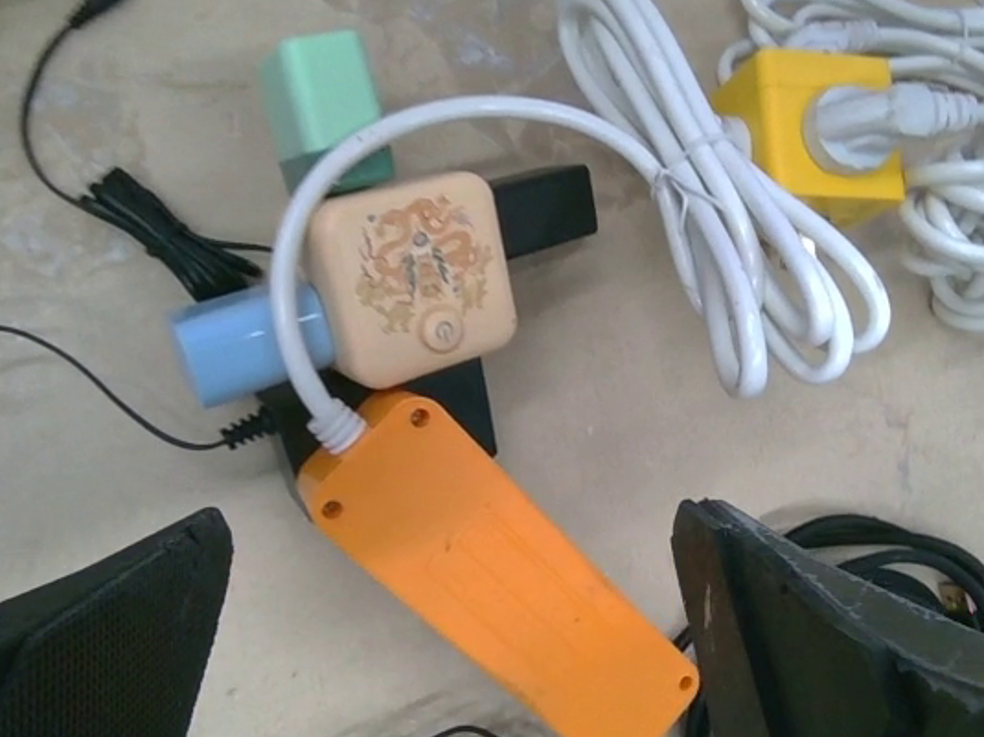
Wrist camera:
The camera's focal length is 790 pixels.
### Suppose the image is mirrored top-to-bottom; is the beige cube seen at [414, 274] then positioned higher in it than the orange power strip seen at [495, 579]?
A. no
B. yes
A. no

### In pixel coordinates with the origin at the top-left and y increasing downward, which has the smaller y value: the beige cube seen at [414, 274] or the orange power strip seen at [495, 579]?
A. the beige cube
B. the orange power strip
A. the beige cube

